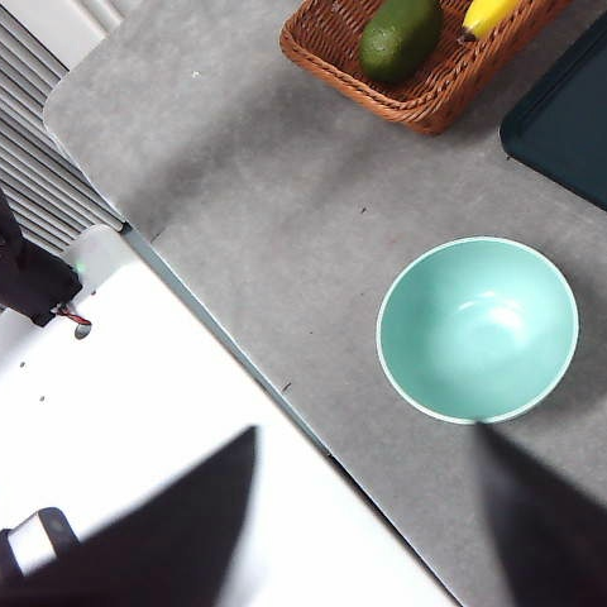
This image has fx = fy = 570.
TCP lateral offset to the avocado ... 0.031 m to the right
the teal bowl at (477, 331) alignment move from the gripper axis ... 0.078 m to the right / 0.089 m down
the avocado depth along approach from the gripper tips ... 0.399 m
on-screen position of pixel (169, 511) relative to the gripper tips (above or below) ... below
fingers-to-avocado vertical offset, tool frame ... 0.106 m up
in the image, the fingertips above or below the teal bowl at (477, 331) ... below
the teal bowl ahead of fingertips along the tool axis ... 0.252 m
